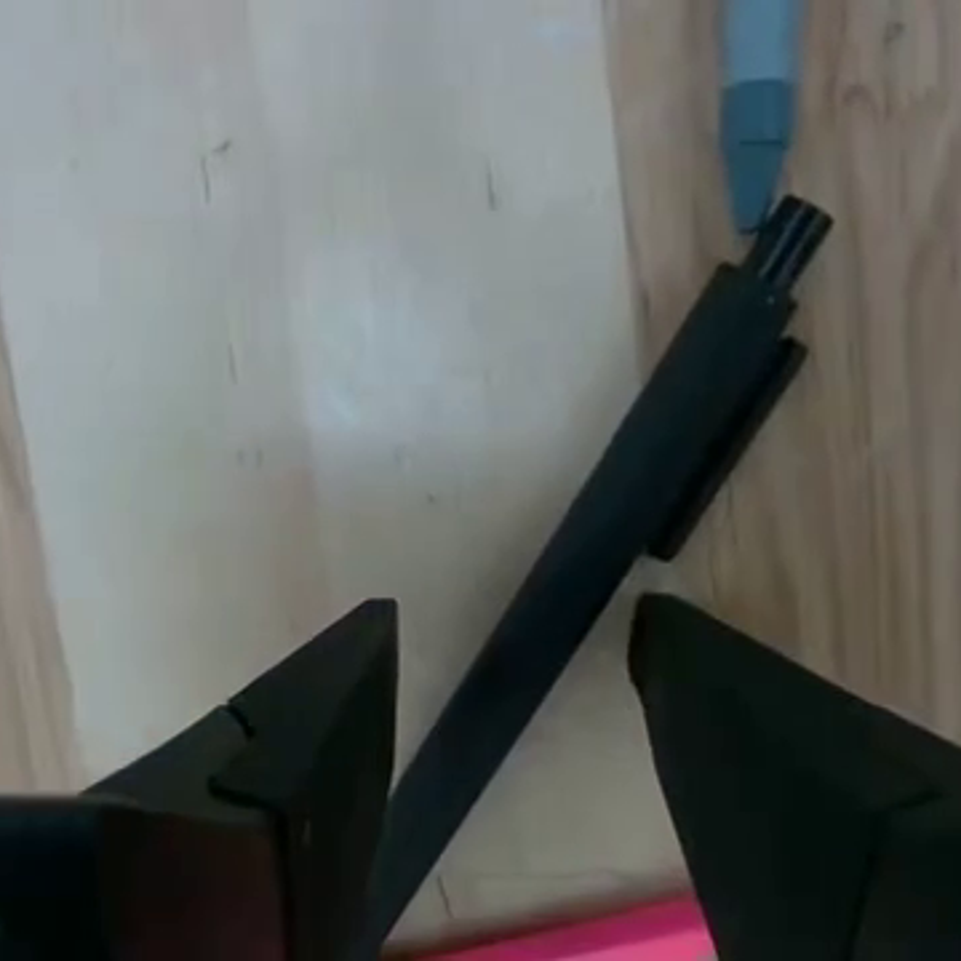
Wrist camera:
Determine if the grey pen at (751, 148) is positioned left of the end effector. no
